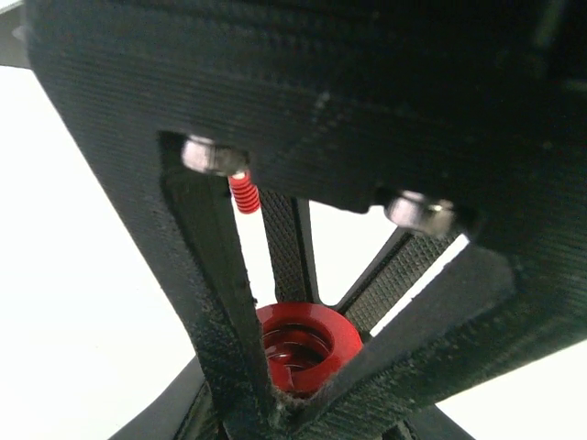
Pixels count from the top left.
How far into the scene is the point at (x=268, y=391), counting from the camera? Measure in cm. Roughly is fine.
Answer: Its depth is about 6cm.
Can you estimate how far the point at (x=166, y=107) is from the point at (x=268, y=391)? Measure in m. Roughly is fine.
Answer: Straight line: 0.05m.
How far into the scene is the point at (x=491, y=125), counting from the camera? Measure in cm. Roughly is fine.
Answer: Somewhere near 3cm.
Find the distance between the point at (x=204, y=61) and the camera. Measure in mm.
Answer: Maybe 34mm.
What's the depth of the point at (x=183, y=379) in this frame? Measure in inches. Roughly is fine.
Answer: Depth: 3in.
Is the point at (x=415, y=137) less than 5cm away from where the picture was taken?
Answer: yes
